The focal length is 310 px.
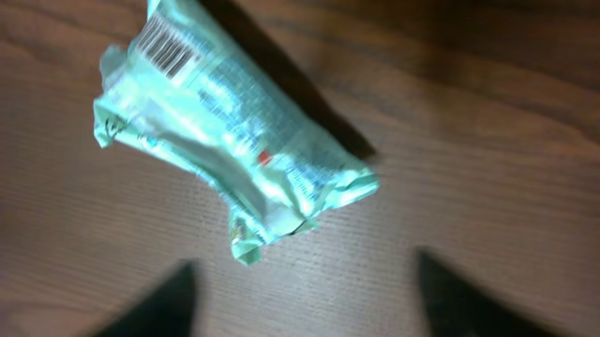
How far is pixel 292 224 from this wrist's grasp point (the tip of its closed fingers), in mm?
39

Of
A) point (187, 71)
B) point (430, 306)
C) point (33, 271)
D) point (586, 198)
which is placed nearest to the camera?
point (430, 306)

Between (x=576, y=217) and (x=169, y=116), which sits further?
(x=576, y=217)

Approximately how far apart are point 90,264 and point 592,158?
29.2cm

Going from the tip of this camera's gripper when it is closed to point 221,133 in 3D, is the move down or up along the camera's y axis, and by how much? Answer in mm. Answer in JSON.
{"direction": "up", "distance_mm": 48}

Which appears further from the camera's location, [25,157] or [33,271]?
[33,271]

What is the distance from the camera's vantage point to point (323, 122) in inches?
5.64

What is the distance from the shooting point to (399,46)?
12.6cm

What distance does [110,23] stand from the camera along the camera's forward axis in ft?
0.464

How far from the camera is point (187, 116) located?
0.393ft

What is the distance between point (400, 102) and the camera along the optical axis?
13.5 centimetres

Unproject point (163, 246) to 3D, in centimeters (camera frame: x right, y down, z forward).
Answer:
(-8.4, 5.0, 19.1)

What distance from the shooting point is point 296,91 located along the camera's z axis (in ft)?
0.459

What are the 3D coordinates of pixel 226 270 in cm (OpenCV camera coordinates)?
(-4.4, 6.5, 19.0)

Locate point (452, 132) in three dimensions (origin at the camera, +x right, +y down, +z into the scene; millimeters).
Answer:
(70, -16, 136)

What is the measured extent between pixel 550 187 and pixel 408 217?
0.064 m

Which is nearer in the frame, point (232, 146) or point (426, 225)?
point (232, 146)

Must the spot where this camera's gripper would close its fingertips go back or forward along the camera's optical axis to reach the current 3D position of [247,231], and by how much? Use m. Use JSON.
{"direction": "forward", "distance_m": 0.036}

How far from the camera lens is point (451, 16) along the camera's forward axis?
11.9cm

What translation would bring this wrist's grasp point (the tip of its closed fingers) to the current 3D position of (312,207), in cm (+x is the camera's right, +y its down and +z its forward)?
(0.7, -1.8, 3.5)

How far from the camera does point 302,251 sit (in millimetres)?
175

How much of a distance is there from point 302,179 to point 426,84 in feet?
0.220

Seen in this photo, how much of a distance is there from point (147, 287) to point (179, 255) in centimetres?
4.4

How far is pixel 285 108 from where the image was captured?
4.88 inches

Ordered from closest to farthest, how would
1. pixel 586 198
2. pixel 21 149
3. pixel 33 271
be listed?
pixel 586 198
pixel 21 149
pixel 33 271

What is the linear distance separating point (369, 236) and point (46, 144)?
0.192 m

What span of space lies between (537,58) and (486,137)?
0.116 ft
